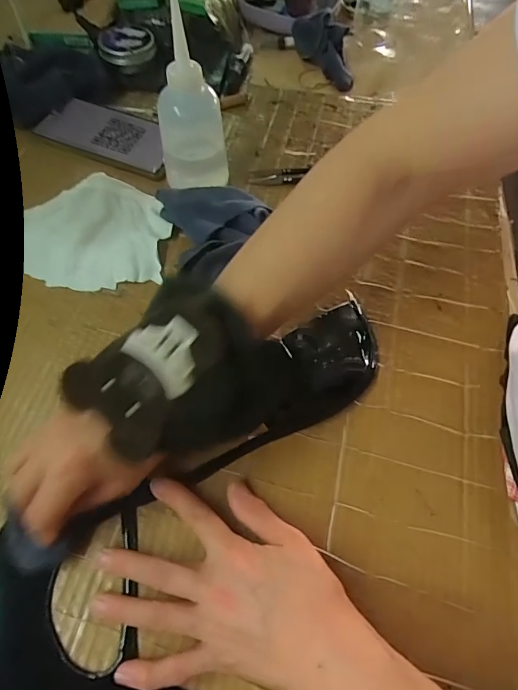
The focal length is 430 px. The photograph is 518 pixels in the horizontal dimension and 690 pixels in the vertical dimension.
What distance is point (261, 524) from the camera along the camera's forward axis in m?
0.288

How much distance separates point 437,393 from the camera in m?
0.357

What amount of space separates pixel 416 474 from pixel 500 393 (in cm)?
10.1

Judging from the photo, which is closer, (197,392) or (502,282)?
(197,392)

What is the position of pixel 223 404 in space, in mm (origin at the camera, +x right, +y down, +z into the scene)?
(-23, 38, 271)

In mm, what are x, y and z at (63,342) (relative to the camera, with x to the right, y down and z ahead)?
(-169, -2, 370)

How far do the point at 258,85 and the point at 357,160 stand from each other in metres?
0.362

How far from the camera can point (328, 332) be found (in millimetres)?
362

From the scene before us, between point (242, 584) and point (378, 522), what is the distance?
0.110 meters

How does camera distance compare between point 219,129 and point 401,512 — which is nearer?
point 401,512

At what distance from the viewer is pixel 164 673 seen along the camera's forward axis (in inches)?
10.02

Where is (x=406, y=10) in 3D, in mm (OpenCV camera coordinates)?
(219, -496, 636)

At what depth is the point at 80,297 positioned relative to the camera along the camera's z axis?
392 mm

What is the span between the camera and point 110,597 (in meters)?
0.275

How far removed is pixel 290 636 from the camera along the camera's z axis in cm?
23.3

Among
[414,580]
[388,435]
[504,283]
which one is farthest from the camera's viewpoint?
[504,283]

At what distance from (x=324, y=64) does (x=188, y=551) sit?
57.5 centimetres

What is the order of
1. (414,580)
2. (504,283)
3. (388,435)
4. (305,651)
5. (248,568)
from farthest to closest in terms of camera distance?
(504,283), (388,435), (414,580), (248,568), (305,651)

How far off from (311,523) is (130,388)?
162 millimetres

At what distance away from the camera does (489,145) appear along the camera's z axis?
236mm

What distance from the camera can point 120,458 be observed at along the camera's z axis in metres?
0.248

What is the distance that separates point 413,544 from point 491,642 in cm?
6.9

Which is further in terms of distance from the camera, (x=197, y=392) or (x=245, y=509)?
(x=245, y=509)
